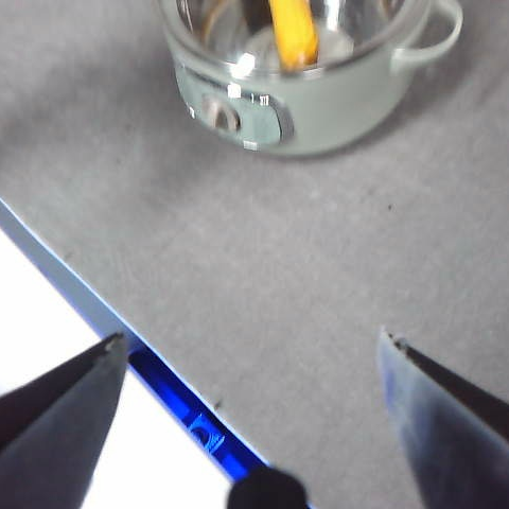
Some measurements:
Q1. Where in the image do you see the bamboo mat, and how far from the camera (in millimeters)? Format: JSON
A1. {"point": null, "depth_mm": null}

Q2. Where in the image do you see a pot, and how far from the camera (in millimeters)? Format: JSON
A2. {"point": [305, 100], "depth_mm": 393}

